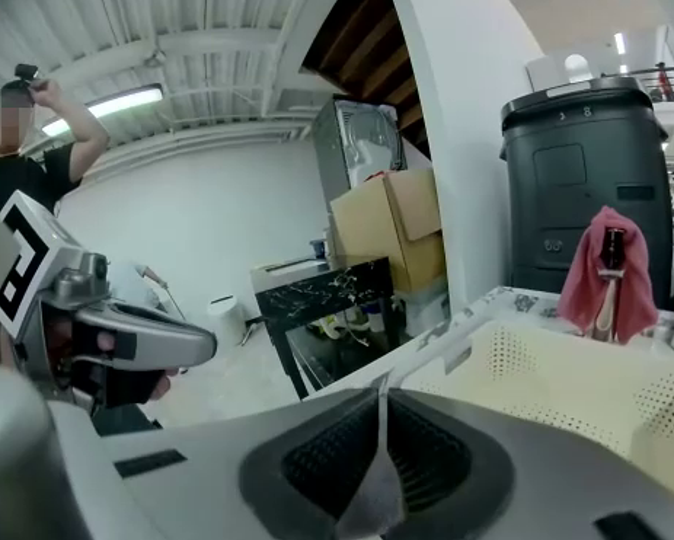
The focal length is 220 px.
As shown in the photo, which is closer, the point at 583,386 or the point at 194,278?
the point at 583,386

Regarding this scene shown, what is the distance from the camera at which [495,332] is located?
31.2 centimetres

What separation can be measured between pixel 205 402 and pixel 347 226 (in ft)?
5.72

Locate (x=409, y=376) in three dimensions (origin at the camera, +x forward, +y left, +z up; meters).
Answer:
(0.248, -0.088, -0.135)

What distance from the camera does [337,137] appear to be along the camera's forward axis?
148.5cm

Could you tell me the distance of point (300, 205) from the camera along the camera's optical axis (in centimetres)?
327.1

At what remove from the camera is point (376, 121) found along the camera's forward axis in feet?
5.02

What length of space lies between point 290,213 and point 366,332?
2.40 metres

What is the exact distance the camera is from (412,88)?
5.606 feet

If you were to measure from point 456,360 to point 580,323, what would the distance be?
0.20m

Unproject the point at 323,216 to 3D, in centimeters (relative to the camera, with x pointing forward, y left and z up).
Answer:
(340.2, 21.2, 82.7)

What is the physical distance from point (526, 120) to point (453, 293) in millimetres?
701

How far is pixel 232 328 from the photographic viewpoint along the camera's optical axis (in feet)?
8.36

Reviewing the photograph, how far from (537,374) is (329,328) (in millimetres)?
1138

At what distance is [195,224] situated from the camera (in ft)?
9.05

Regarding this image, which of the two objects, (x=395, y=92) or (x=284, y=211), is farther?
(x=284, y=211)

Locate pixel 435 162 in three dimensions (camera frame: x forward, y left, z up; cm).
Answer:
(74.5, -36.2, 42.4)

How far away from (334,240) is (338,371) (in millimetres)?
707

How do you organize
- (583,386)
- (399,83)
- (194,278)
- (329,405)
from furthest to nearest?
(194,278)
(399,83)
(583,386)
(329,405)

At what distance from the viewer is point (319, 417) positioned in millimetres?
69

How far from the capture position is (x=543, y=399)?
0.23 m

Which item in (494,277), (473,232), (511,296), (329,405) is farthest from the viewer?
(494,277)

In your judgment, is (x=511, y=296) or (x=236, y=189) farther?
(x=236, y=189)
